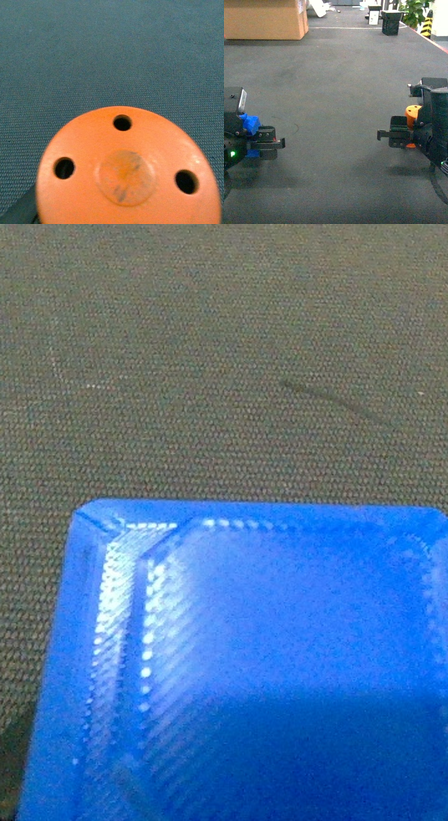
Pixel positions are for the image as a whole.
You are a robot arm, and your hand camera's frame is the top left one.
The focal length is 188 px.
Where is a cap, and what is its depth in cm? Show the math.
Pixel: (129, 171)
Edges: (39, 165), (209, 165)
Span in pixels = 209 - 39 = 170 px
True span ≈ 6.2 cm
Depth = focal length × true span / span in pixels = 188 × 6.2 / 170 = 6.9 cm
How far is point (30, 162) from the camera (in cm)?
13.8
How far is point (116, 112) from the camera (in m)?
0.075
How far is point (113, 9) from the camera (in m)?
0.278
